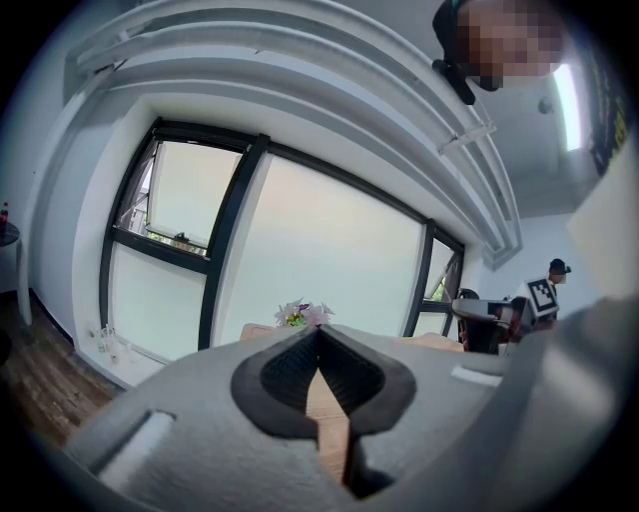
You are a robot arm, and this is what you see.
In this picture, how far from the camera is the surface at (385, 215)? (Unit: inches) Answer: 48.0 inches.
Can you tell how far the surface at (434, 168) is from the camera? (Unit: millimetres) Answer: 942 millimetres.
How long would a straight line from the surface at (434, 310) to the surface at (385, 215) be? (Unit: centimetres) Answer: 128.8 centimetres.
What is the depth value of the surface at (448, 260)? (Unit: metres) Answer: 1.698 metres.
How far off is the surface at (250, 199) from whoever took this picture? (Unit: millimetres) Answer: 889 millimetres.
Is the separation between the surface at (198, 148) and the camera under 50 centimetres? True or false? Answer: False.
